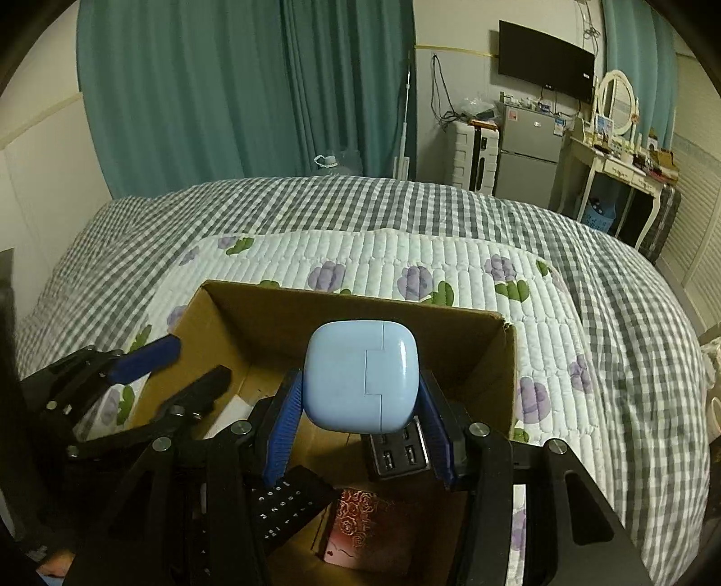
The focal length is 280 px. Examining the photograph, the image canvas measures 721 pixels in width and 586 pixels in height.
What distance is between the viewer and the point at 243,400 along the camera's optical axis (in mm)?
216

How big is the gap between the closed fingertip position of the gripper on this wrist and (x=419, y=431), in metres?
0.059

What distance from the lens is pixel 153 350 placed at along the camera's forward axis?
140 mm

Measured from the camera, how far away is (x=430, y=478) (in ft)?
0.594

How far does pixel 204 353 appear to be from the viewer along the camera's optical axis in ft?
0.661

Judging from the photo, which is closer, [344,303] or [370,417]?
[370,417]

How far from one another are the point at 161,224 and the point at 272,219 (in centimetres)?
25.0

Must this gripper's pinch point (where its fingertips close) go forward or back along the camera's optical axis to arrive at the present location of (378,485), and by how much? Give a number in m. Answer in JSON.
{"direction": "forward", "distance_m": 0.054}

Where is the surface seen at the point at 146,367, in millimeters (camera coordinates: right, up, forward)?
(-136, -41, 136)

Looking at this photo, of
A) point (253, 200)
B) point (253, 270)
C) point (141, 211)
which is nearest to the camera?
point (253, 270)

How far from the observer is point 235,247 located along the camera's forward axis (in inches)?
14.77

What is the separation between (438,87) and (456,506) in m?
2.103

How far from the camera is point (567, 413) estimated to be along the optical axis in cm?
18.7

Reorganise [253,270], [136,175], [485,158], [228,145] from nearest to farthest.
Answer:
1. [253,270]
2. [136,175]
3. [228,145]
4. [485,158]

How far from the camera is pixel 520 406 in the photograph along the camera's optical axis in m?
0.204

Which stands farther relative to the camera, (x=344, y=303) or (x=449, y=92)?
(x=449, y=92)

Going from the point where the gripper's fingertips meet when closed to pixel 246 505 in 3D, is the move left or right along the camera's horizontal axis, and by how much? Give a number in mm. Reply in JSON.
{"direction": "left", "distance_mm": 26}

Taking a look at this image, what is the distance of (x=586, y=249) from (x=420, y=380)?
414 mm

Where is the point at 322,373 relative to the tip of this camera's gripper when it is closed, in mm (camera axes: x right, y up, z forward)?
(-16, 9, -24)

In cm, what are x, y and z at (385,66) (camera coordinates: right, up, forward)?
(18.0, 167.2, 142.5)

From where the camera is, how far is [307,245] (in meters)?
0.356

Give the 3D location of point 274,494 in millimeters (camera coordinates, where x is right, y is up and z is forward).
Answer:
(-61, -135, 156)

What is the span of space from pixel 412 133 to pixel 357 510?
211.4cm

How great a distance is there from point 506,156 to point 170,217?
1.685 meters

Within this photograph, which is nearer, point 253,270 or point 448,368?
point 448,368

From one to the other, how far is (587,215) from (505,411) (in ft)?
6.507

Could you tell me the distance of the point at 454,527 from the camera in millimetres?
119
